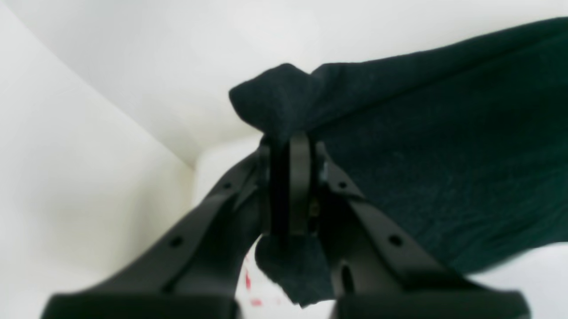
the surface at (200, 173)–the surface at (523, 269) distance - 29 inches
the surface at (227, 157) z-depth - 28 inches
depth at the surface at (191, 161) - 30 inches
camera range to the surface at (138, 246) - 22 inches
